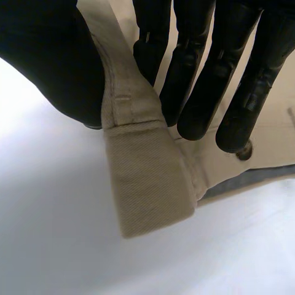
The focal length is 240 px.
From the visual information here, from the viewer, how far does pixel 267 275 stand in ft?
0.599

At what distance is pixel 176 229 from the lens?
16.9 cm

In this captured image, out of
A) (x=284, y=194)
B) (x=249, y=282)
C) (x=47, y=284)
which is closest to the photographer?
(x=47, y=284)

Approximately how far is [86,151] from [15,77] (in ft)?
0.227

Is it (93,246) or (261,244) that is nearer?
(93,246)

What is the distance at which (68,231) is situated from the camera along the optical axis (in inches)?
5.74

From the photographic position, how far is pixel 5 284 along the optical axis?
5.08 inches

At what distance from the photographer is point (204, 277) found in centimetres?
16.4

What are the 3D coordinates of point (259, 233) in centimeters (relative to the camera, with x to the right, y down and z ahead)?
(9.1, 7.0, 19.3)

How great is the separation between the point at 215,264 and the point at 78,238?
9.7 centimetres

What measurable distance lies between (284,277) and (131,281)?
0.417 feet

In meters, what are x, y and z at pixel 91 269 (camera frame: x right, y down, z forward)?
(-0.033, 0.072, 0.143)

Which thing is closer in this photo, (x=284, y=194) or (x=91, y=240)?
(x=91, y=240)

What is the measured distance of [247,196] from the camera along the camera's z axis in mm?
201

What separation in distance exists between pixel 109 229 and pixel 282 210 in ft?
0.511

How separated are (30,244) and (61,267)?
0.022 m

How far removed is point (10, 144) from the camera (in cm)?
15.2

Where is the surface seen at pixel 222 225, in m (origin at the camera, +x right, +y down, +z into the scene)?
(0.058, 0.060, 0.184)

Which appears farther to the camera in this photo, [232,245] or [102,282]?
[232,245]

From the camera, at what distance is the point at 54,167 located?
15.5 centimetres

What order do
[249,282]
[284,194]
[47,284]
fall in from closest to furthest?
[47,284] < [249,282] < [284,194]

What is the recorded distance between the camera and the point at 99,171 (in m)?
0.163

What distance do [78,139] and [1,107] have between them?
0.051 m
